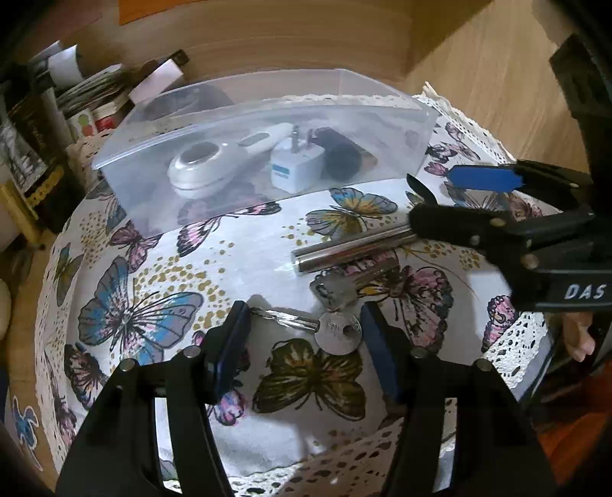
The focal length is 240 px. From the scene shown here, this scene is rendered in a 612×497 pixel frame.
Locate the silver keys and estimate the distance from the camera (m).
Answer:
(333, 325), 0.113 m

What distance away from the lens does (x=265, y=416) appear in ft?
0.29

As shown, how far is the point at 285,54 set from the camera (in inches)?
11.35

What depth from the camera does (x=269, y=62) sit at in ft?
0.96

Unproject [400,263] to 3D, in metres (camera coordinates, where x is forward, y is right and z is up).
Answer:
(0.147, 0.063, -0.011)

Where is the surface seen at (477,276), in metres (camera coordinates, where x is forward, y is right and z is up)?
(0.141, 0.129, -0.023)

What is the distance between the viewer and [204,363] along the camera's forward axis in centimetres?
6.8

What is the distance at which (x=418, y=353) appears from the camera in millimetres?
74

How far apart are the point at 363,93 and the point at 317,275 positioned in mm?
224

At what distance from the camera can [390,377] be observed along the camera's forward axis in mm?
70

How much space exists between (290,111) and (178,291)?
126 millimetres

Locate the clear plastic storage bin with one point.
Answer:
[268,153]

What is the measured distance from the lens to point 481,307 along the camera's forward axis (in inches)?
4.95

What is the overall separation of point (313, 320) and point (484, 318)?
11.8 cm

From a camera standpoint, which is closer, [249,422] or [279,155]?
[249,422]

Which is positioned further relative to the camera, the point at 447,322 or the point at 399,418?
the point at 447,322

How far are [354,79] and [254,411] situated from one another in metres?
0.32

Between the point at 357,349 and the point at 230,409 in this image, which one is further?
the point at 357,349

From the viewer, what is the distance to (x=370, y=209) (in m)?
0.18

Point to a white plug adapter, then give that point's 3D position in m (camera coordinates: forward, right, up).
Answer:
(295, 168), at (0.158, -0.008, 0.055)
